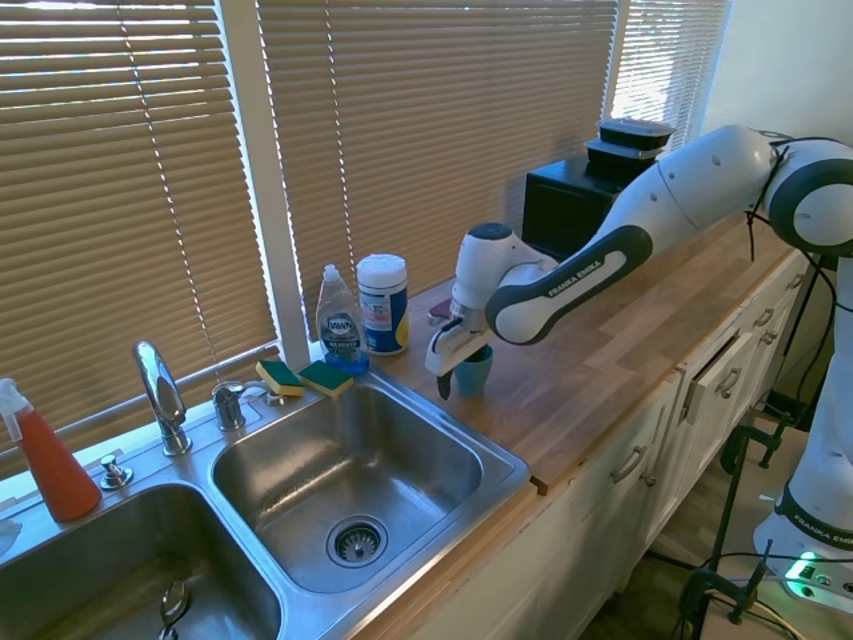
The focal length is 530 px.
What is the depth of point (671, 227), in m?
0.694
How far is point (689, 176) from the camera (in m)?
0.663
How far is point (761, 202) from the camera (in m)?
0.668
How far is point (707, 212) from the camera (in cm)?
67.3
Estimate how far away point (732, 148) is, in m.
0.637
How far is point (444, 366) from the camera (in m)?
0.926
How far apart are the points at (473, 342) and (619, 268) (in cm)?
32.9
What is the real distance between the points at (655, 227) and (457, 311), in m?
0.345
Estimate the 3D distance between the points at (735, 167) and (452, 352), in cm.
49.6
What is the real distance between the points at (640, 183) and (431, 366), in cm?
43.9
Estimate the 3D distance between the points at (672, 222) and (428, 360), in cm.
44.2
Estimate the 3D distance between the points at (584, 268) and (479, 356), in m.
0.371
